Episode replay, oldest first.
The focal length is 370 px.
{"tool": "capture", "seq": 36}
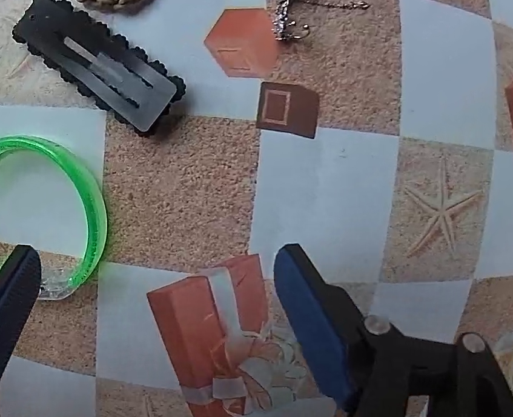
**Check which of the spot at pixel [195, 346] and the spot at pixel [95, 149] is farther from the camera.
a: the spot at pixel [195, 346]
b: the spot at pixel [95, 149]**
a

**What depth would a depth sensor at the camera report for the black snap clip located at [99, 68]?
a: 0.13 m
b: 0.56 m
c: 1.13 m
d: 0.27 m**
a

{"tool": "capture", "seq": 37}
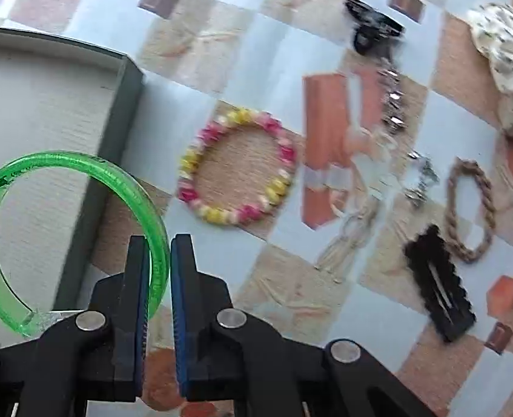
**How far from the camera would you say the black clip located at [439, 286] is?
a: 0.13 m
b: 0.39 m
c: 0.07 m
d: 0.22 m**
d

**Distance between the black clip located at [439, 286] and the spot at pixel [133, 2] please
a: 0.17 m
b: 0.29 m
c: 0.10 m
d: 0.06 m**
b

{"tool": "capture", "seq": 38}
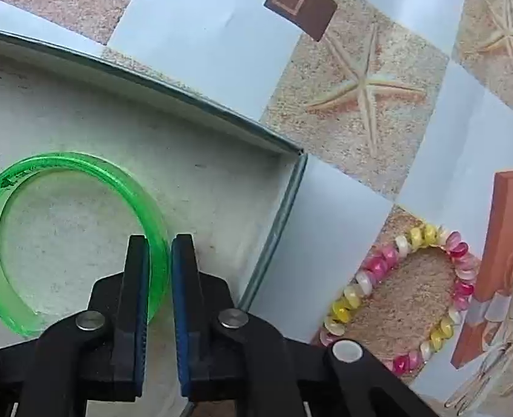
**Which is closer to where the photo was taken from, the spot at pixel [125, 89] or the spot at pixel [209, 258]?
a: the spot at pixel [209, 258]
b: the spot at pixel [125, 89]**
b

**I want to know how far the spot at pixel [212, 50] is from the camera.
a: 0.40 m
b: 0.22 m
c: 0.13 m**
c

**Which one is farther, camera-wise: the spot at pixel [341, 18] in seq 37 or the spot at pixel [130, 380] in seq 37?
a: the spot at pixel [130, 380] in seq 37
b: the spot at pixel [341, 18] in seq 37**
b

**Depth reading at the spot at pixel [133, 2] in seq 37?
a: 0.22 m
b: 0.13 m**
a

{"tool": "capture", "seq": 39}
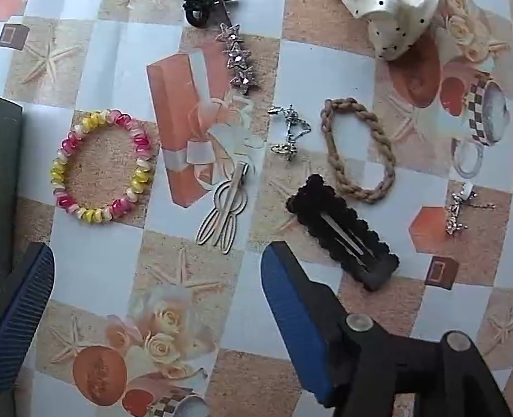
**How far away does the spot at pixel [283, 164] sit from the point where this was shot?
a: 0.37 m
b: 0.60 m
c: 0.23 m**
c

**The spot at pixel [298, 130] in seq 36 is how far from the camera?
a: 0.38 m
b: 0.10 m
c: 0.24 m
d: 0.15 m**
d

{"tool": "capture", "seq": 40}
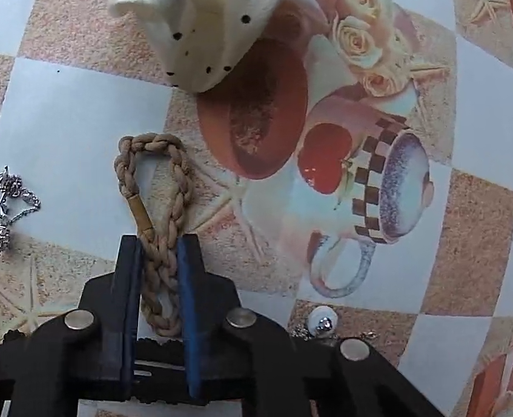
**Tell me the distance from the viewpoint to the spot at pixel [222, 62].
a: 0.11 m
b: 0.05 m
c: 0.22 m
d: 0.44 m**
a

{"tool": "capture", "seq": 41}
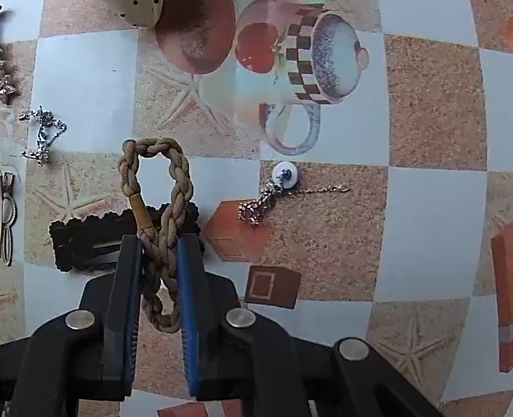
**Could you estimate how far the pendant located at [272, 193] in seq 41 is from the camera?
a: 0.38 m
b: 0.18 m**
b

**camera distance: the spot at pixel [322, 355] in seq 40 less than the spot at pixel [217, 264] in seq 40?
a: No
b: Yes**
b

